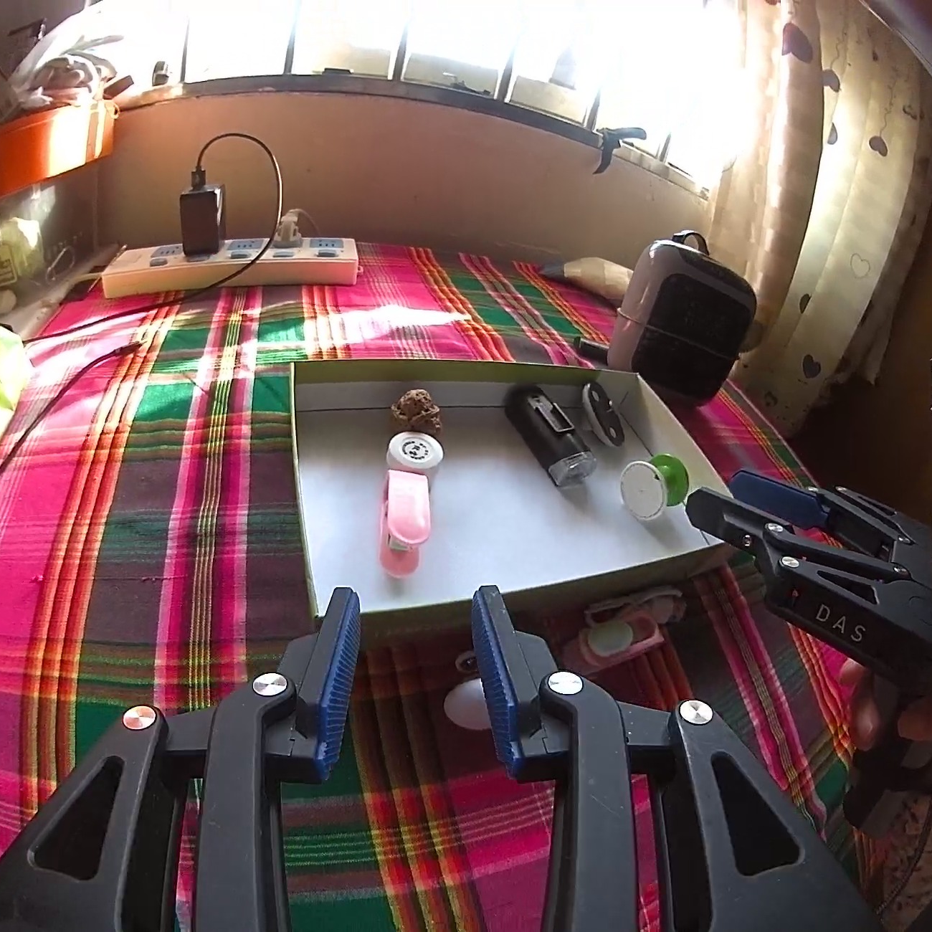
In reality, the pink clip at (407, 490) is 2.0 cm wide.
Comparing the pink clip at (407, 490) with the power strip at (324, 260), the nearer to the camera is the pink clip.
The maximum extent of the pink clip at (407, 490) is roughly 4.6 cm.
